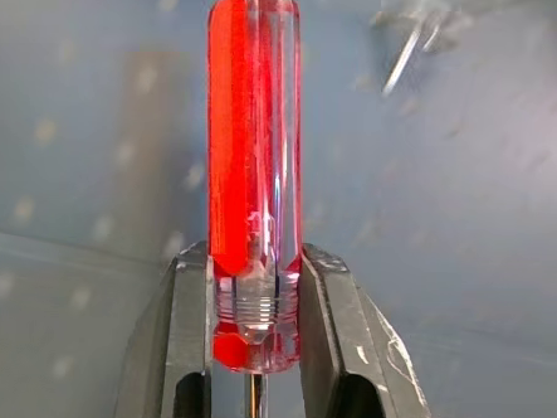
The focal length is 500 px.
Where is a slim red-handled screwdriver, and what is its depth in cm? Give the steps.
Position in the image: (253, 158)
Opposite edges: (208, 182), (301, 182)
Apparent size = 301 - 208 = 93 px
Actual size ≈ 2.2 cm
Depth = focal length * actual size / apparent size = 500 * 2.2 / 93 = 11.8 cm
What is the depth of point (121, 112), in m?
0.154
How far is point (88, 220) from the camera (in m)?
0.157
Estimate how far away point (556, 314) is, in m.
0.247
